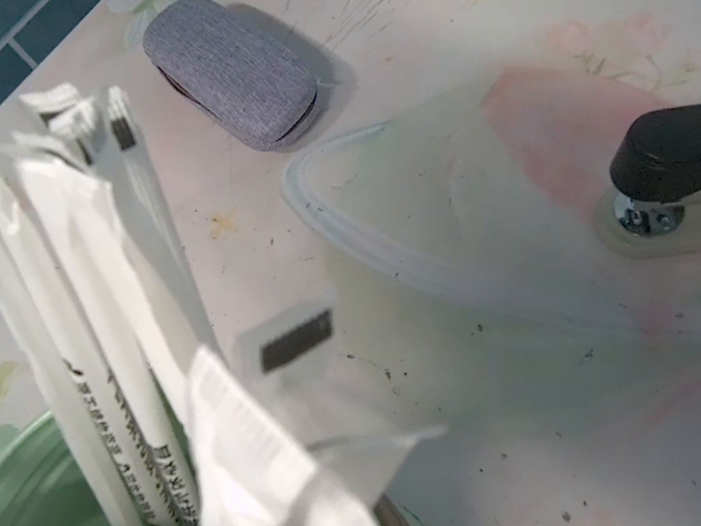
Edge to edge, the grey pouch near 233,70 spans 6.0 cm.
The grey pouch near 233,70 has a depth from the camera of 37.5 cm.
